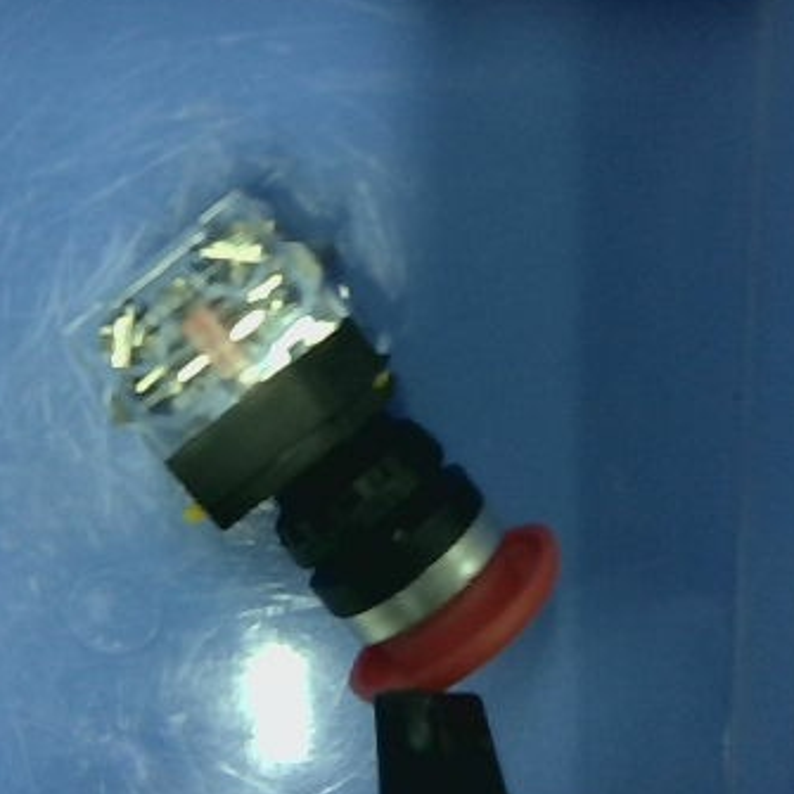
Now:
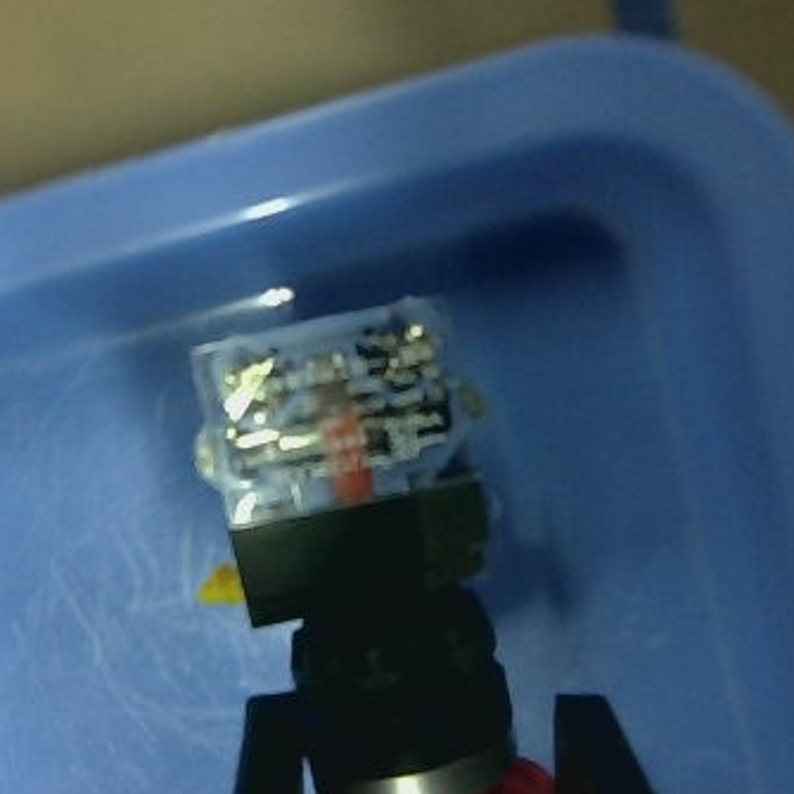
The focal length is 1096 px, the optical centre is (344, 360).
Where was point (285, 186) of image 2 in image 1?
out of view
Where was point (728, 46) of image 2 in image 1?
out of view
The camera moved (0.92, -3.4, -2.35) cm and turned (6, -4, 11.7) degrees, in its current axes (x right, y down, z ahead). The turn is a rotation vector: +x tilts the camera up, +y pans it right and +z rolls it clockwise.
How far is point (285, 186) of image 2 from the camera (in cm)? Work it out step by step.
In image 1: out of view, so can't triangulate
Depth ≈ 16.7 cm
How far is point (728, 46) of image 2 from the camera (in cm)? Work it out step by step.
In image 1: out of view, so can't triangulate
Depth ≈ 19.0 cm
